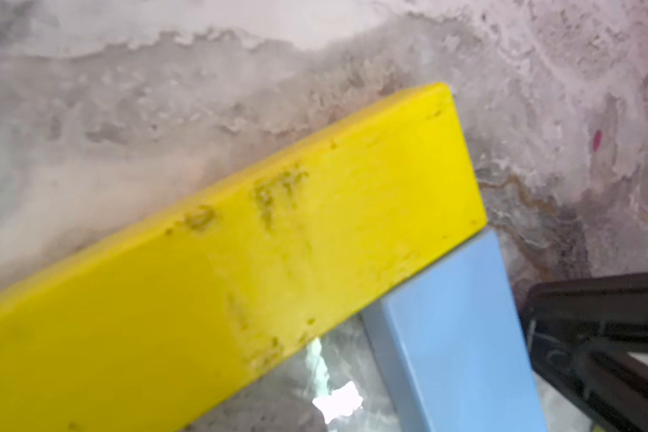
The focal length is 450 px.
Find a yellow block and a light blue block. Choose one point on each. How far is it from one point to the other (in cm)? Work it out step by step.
Yellow block: pixel (75, 368), depth: about 6.3 cm
Light blue block: pixel (443, 327), depth: about 8.8 cm
Offset in the image plane: about 5.8 cm
Depth offset = 8.8 - 6.3 = 2.5 cm
Distance = sqrt(offset in the image plane^2 + depth offset^2) = sqrt(5.8^2 + 2.5^2) = 6.3 cm
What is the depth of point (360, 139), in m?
0.076
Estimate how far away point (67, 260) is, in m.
0.071
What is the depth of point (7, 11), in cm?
6.7
